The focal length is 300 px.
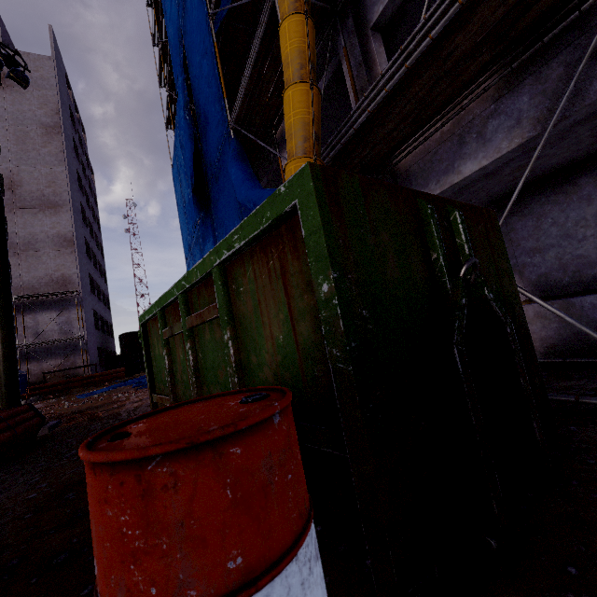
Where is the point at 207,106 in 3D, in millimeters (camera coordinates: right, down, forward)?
(-3523, -7425, 11562)

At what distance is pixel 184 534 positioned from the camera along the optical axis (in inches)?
22.8

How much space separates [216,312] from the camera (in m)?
1.95

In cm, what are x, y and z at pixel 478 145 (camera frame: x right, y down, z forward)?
(280, -237, 463)

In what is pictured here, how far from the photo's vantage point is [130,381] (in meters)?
17.2

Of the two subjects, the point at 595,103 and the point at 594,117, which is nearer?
the point at 595,103

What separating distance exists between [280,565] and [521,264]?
9478mm

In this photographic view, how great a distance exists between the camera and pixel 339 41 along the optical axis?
698cm

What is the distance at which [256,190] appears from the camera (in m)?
6.80

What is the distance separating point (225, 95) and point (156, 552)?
38.5 ft

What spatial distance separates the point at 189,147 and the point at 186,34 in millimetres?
4915

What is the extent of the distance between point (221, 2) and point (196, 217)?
7.66 m

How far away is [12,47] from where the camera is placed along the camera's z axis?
31016 millimetres

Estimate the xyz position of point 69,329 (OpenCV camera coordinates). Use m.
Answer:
(-20.08, 2.74, 26.17)

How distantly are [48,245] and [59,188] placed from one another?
5644 millimetres

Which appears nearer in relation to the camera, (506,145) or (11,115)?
(506,145)

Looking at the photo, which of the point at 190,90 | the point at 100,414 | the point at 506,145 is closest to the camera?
the point at 506,145

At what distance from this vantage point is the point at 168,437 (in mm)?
688

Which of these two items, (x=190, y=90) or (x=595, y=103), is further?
(x=190, y=90)

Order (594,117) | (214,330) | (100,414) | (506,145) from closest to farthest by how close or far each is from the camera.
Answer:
(214,330)
(506,145)
(594,117)
(100,414)

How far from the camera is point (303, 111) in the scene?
347 cm

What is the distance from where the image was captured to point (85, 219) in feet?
115

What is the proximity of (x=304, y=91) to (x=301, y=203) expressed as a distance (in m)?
3.13
